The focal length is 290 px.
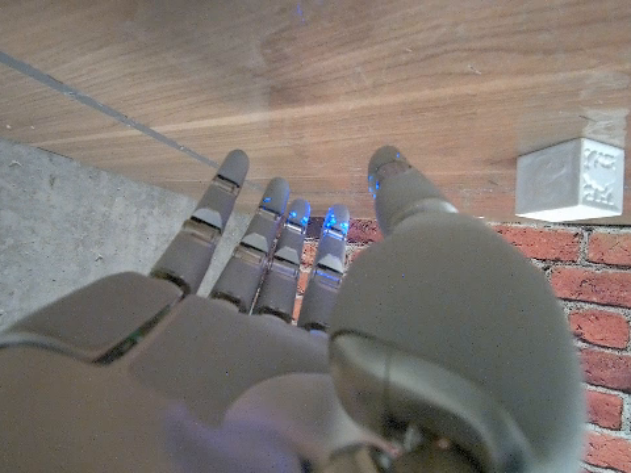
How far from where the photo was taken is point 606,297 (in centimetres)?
57.0

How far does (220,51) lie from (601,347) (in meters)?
0.76

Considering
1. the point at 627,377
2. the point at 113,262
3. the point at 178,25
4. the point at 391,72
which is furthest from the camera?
the point at 627,377

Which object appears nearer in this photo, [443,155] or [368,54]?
[368,54]

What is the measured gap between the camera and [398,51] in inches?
6.61

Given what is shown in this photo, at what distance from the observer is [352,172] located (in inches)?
15.18

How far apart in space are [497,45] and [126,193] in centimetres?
55.3

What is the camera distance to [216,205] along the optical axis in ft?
0.42

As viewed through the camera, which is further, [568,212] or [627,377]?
[627,377]

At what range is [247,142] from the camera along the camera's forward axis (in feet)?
1.00

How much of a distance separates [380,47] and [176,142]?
0.24 m

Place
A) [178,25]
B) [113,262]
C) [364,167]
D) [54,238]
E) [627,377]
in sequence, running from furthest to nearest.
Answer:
[627,377] → [113,262] → [54,238] → [364,167] → [178,25]

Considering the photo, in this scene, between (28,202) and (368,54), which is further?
(28,202)

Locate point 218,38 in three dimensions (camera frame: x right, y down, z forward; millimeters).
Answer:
(-54, -102, 163)

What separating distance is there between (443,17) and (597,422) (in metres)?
0.74

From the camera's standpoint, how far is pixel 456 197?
1.537 feet

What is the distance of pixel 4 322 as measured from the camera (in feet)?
1.16

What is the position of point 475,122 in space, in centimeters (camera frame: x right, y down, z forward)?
(12.4, -8.2, 24.1)

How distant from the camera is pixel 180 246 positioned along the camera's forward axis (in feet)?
0.34

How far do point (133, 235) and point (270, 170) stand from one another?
0.32 meters

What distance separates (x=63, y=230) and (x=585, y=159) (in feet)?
2.03

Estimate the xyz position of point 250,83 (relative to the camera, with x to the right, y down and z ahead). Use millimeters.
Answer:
(-46, -98, 203)

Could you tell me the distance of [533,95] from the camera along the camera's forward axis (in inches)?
7.91
